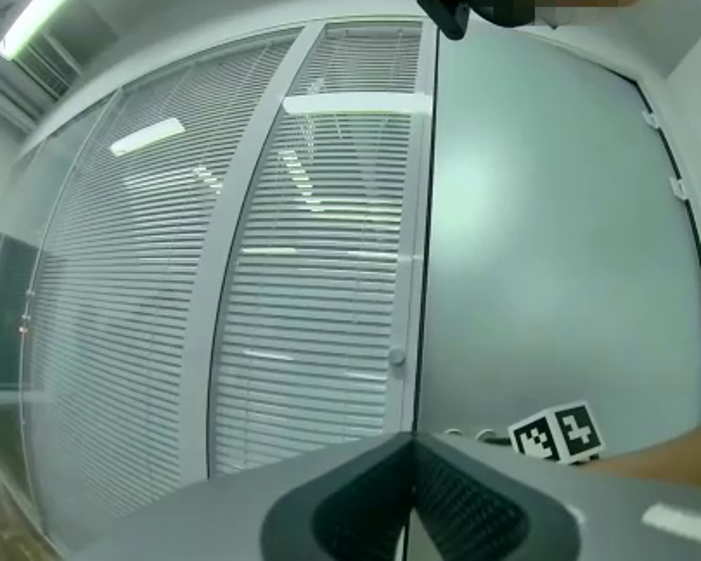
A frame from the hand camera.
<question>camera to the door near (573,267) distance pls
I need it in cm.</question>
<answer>~41.8 centimetres</answer>
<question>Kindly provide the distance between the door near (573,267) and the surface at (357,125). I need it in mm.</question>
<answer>~605 millimetres</answer>
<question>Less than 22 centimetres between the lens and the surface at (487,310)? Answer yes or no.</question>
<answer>No</answer>
